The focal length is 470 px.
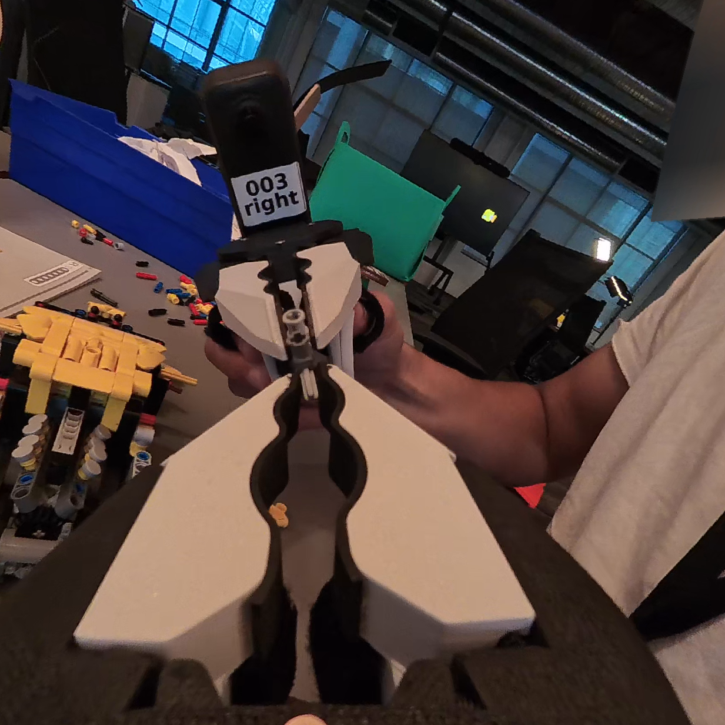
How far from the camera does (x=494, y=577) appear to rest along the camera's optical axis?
7.1 cm

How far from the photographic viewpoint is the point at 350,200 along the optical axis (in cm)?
151.6

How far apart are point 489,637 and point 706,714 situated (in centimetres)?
23.2

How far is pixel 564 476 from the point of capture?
1.425ft

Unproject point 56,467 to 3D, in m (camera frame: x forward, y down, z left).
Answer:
(0.173, 0.043, 0.122)

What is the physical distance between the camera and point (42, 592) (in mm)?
61

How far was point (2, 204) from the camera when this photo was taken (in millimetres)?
479

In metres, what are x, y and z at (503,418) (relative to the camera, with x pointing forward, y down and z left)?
(0.414, 0.053, -0.117)

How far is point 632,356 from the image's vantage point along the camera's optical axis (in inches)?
15.39

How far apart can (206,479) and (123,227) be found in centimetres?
57.7

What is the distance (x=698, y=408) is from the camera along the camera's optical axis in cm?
29.6

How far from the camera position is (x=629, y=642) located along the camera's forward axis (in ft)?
0.210

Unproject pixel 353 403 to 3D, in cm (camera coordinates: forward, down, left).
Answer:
(11.4, 1.1, 0.3)

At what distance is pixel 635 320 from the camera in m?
0.413

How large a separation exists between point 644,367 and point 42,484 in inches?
15.35

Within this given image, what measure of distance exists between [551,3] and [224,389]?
19.365 ft
